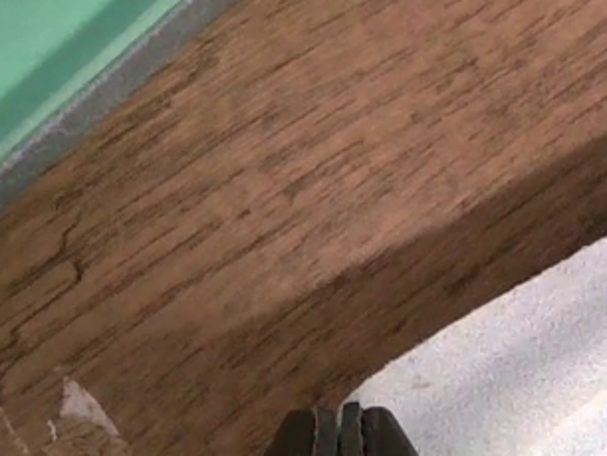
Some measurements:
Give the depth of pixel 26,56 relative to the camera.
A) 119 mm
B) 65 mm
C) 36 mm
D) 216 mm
A
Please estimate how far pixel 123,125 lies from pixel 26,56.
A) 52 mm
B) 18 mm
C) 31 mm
B
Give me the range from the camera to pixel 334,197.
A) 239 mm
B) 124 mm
B
